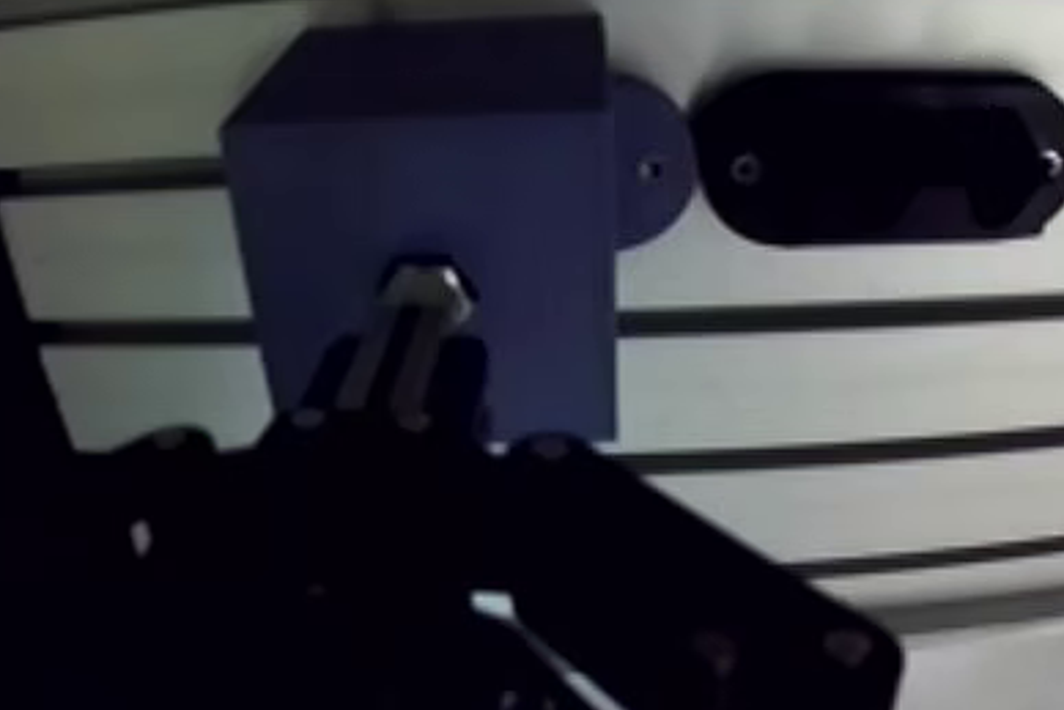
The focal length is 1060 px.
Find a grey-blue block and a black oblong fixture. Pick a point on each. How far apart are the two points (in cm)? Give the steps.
Grey-blue block: pixel (418, 135), depth ≈ 19.1 cm
Black oblong fixture: pixel (854, 157), depth ≈ 24.2 cm
Gap in the image plane ≈ 9.3 cm
Depth gap = 24.2 − 19.1 = 5.1 cm
Straight-line distance = √(gap in the image plane² + depth gap²) = √(9.3² + 5.1²) = 10.6 cm
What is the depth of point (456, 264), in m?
0.203
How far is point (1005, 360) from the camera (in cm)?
30.1
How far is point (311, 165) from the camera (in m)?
0.193
